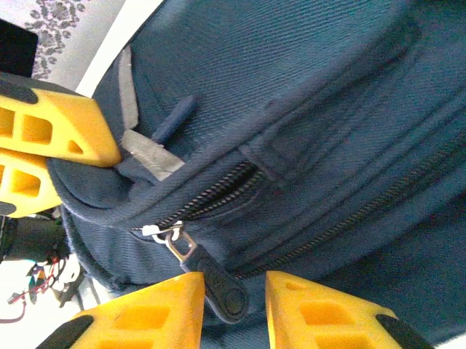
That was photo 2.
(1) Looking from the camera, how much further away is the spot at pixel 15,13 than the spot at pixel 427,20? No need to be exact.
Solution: 415 millimetres
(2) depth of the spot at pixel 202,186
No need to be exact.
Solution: 87 millimetres
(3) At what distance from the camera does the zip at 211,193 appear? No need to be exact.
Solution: 88 millimetres
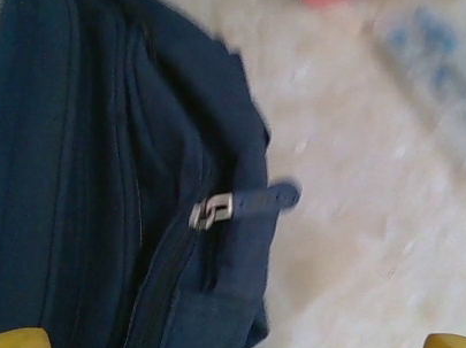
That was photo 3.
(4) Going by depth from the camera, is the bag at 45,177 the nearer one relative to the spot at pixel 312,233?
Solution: yes
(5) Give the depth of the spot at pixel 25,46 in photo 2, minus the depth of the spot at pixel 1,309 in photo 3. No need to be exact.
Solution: -26 millimetres
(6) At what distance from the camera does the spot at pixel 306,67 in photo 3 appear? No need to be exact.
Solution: 287 millimetres
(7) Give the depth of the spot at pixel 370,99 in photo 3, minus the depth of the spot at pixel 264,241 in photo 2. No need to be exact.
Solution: 178 millimetres
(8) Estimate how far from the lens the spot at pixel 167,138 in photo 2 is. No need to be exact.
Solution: 126 millimetres
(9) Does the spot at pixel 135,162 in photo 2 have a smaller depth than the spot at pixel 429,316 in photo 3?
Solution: yes
